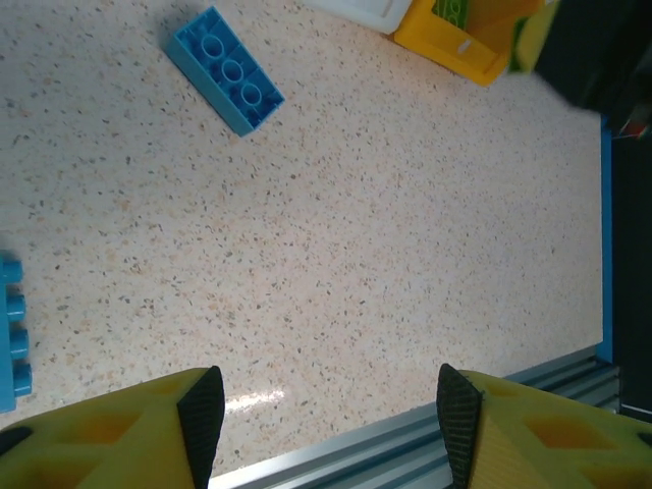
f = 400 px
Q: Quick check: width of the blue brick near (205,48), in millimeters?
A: 36
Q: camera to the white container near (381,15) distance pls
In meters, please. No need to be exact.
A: 0.28
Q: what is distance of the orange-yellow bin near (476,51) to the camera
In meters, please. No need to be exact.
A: 0.33
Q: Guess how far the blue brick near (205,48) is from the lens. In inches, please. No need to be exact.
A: 9
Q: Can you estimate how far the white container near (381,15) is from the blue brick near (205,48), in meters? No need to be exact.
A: 0.13
